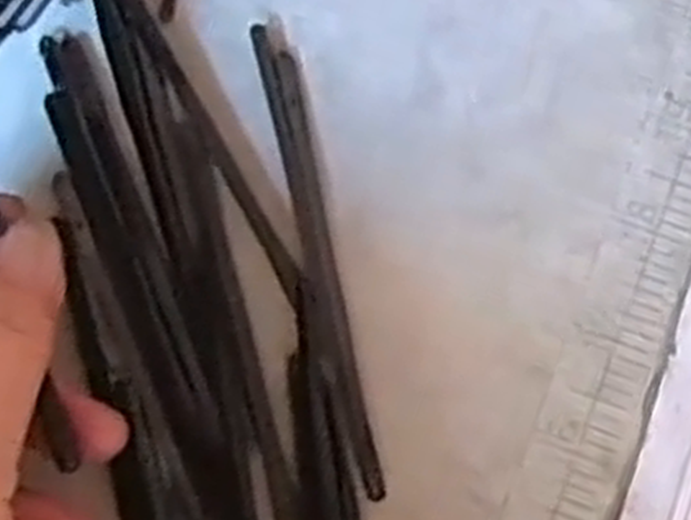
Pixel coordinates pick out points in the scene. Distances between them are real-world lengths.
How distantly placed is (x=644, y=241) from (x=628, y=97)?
0.03 meters

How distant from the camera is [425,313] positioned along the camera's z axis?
0.26 meters

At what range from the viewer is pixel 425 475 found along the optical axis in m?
0.25

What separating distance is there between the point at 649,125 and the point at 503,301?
52mm

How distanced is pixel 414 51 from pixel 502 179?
0.117ft

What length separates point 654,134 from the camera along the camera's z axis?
0.861 feet

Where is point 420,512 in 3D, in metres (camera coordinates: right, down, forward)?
(0.016, 0.052, 0.250)

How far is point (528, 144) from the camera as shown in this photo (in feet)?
0.86

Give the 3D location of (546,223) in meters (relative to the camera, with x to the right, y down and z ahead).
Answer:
(0.044, -0.008, 0.260)

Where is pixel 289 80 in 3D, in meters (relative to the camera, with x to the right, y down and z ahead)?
(-0.012, -0.040, 0.271)

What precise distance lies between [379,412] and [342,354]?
0.01 meters

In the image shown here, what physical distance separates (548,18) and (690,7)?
0.03 m

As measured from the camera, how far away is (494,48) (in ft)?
0.89

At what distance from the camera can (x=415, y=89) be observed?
0.880 ft

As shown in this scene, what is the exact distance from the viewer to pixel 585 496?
0.25m

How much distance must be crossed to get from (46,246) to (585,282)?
11.0cm

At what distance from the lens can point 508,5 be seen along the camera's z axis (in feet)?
0.89

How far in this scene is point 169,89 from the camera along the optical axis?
10.86 inches
